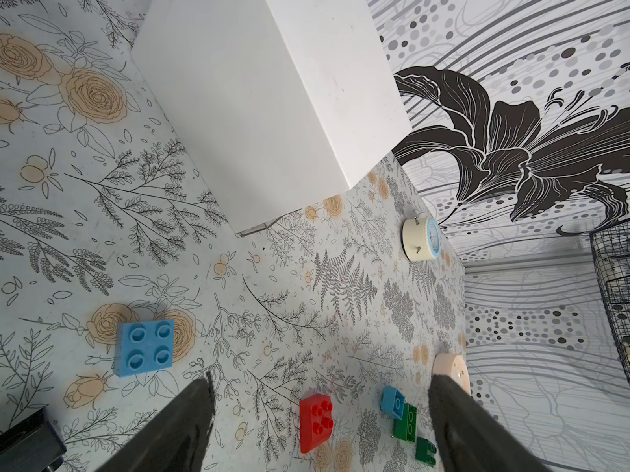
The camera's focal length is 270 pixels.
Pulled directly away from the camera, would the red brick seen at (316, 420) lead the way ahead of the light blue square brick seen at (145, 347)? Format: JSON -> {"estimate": "yes"}
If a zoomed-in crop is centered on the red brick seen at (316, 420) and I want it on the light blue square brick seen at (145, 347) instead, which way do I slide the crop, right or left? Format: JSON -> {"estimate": "left"}
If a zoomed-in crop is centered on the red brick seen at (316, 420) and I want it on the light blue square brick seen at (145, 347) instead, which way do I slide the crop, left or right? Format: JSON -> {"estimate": "left"}
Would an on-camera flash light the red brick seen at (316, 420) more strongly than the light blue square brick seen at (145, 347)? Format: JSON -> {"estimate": "no"}
